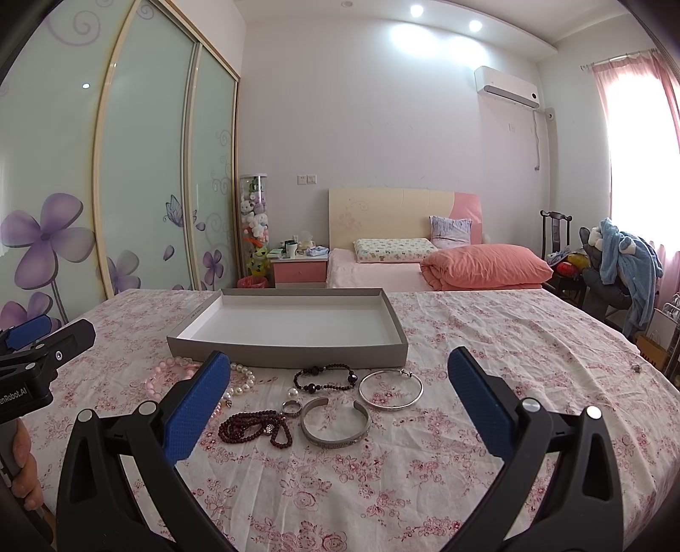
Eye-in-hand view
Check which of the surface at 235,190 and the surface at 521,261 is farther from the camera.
surface at 235,190

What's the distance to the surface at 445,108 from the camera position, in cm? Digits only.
205.7

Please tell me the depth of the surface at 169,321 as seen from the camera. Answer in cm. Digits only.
41.8

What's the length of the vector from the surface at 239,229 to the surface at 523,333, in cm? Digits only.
238.2

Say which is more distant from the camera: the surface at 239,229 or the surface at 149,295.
surface at 239,229

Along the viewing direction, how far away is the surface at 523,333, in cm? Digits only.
35.7

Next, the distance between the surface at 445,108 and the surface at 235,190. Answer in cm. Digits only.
219.2

